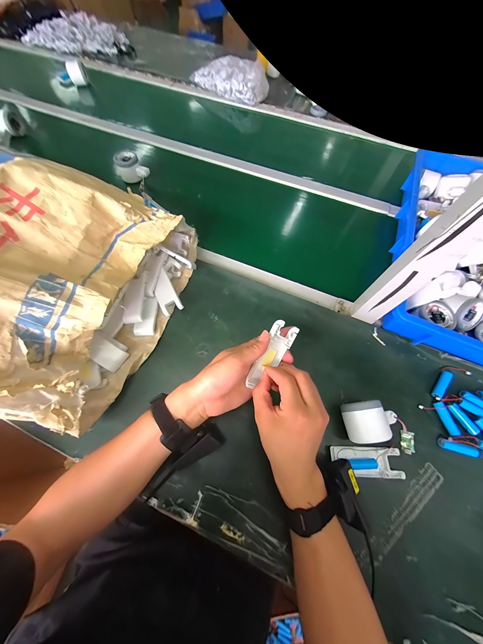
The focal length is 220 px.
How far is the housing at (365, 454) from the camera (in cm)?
32.6
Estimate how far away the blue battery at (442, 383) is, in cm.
37.1
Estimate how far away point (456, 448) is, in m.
0.326
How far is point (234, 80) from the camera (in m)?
0.758
